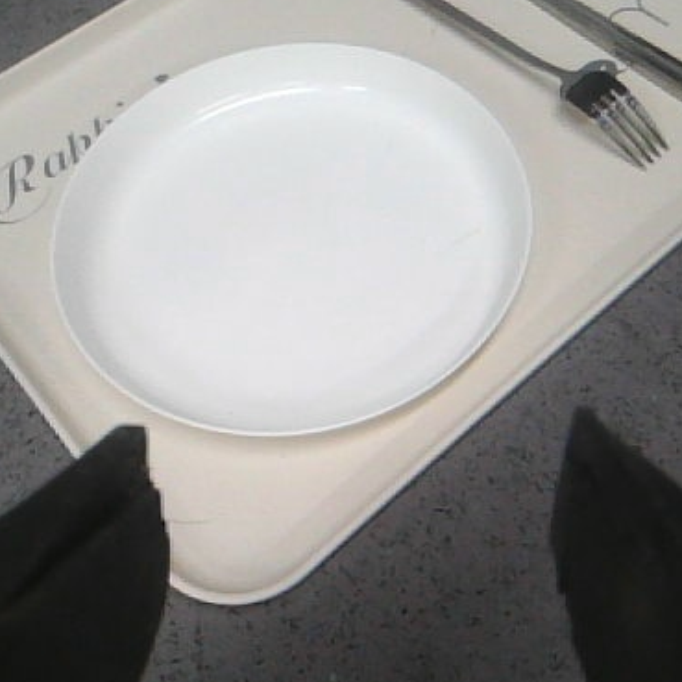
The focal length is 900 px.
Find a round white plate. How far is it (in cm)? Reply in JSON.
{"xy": [294, 233], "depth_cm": 36.3}
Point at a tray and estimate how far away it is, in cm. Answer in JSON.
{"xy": [257, 509], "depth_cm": 30.4}
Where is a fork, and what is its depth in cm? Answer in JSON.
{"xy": [594, 89], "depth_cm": 38.2}
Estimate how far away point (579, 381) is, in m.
0.32
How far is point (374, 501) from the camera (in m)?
0.30
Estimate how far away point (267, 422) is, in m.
0.32
